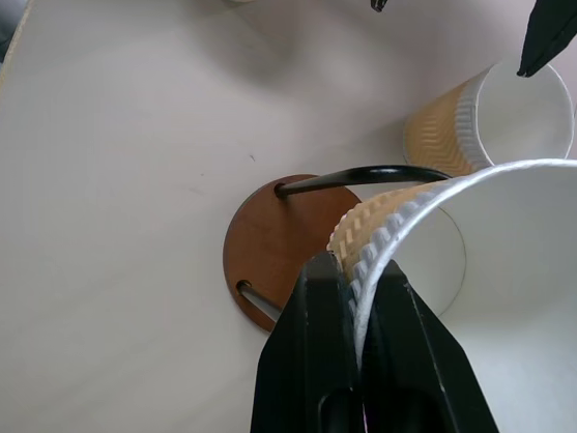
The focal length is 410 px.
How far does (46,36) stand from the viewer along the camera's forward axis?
0.223 meters

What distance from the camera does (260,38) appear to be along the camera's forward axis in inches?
10.29

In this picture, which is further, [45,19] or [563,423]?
[45,19]

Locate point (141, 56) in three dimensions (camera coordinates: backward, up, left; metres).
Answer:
(-0.239, 0.094, 0.086)

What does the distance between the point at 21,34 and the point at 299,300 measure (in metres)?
0.237

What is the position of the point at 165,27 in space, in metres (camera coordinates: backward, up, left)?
(-0.243, 0.113, 0.073)

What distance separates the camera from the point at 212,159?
256 millimetres

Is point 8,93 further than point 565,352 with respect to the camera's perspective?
Yes

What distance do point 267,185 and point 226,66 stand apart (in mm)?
81

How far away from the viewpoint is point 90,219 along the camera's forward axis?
23.3 cm

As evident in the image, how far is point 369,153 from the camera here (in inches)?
11.50

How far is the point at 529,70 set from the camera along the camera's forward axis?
7.04 inches

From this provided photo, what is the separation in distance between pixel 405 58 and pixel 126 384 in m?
0.287

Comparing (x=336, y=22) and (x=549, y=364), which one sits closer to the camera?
(x=549, y=364)

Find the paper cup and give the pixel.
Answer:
(491, 275)

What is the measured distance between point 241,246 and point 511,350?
15.5 cm

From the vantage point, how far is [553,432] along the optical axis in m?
0.100

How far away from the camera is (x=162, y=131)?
0.245 meters
